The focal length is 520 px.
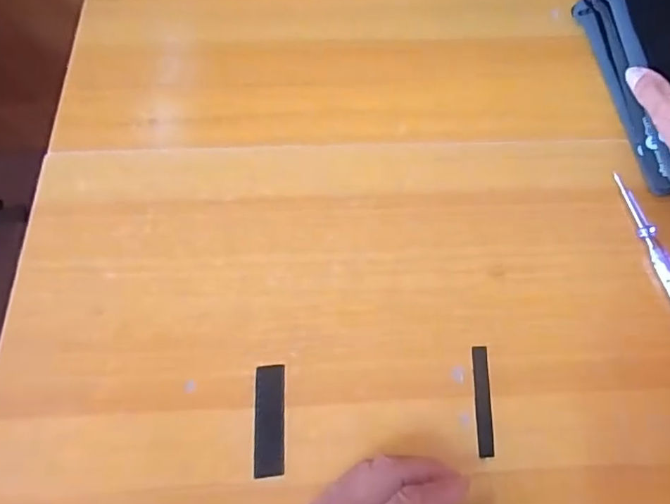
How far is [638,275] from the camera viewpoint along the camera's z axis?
36.4cm

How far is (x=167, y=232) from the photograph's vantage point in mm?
421

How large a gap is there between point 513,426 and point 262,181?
10.27 inches

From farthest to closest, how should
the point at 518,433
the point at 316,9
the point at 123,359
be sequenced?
the point at 316,9 → the point at 123,359 → the point at 518,433

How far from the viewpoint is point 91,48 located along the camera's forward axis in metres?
0.48

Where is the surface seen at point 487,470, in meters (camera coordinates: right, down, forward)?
(0.100, 0.142, 0.338)

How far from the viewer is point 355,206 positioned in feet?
1.35

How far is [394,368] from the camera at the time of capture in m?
0.36

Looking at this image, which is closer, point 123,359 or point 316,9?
point 123,359

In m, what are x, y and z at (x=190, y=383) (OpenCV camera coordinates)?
(-0.095, 0.088, 0.374)

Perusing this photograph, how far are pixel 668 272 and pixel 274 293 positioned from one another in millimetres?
293

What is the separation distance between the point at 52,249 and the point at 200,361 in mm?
143

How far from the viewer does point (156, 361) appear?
1.255 ft

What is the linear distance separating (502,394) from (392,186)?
17.6 cm

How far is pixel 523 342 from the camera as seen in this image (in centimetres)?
36.2

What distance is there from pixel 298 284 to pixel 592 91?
295 millimetres

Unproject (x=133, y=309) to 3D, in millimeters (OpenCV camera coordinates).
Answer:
(-140, 40, 397)

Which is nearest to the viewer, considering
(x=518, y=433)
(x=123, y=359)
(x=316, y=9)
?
(x=518, y=433)

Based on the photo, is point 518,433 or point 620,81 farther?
point 620,81

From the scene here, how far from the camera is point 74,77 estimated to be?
0.48 meters

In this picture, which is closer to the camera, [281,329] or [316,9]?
[281,329]

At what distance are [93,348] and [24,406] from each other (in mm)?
53

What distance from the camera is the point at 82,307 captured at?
396mm
